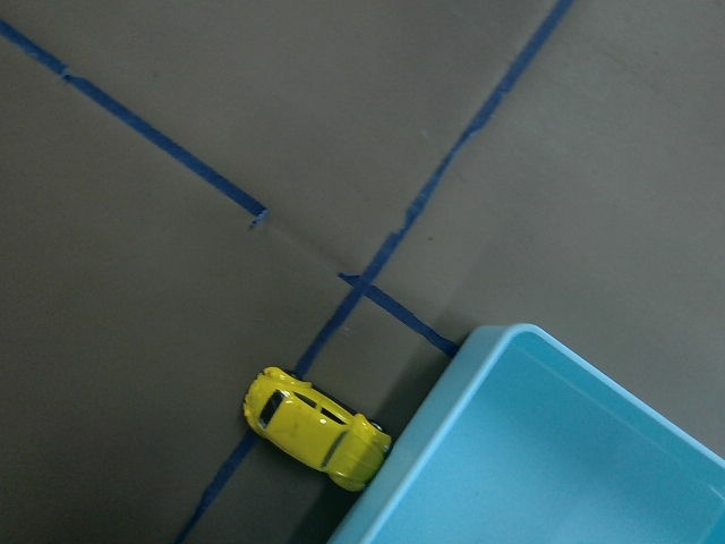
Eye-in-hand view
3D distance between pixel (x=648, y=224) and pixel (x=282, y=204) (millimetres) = 267
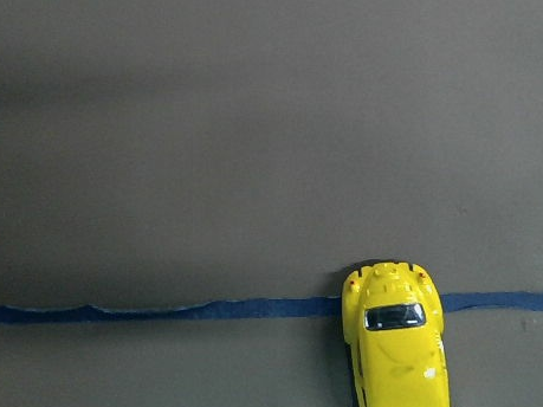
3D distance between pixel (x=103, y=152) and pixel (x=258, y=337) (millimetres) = 125
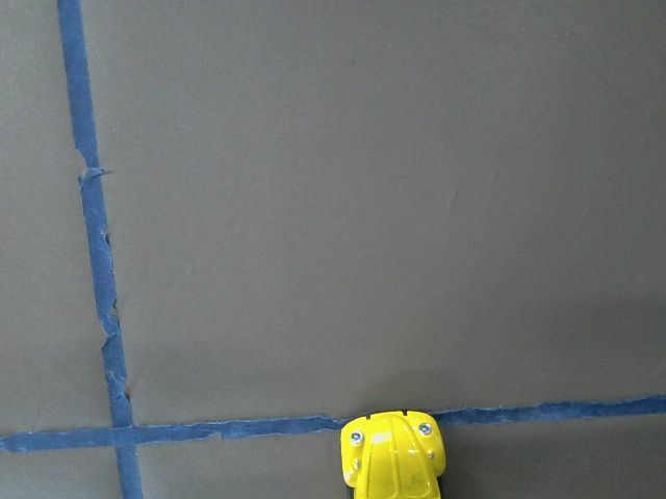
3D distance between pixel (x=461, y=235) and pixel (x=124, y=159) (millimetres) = 158
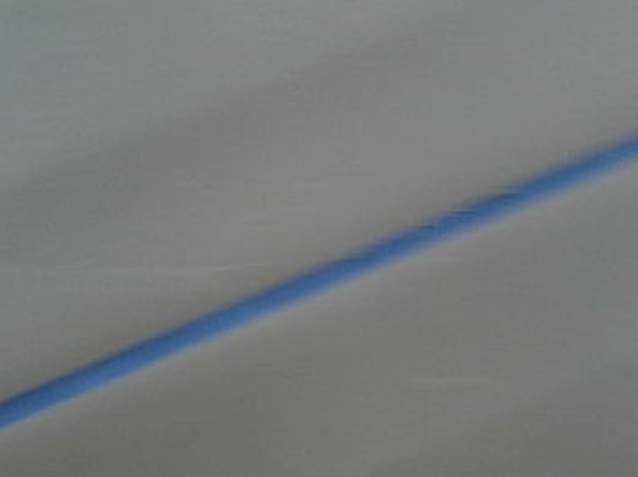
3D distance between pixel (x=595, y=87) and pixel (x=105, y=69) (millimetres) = 198
